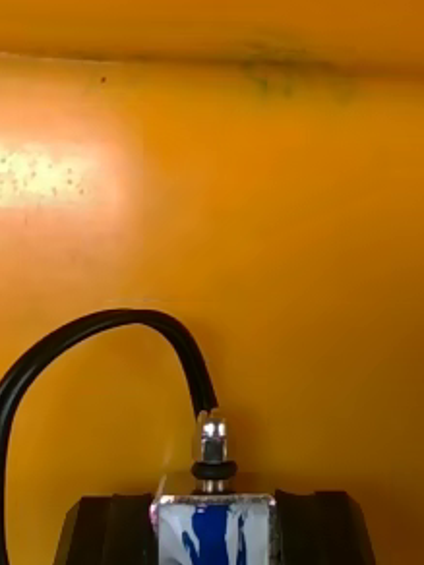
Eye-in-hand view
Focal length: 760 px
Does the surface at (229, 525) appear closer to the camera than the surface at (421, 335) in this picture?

yep

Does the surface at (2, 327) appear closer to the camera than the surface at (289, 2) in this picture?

nope

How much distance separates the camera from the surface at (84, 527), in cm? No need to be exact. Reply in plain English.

In this image, the depth of the surface at (84, 527) is roughly 10 cm.

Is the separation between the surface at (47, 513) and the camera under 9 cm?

nope

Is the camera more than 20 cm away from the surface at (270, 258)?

nope

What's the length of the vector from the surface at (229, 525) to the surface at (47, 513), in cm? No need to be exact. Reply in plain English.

The Euclidean distance from the surface at (229, 525) to the surface at (47, 513) measures 3 cm.

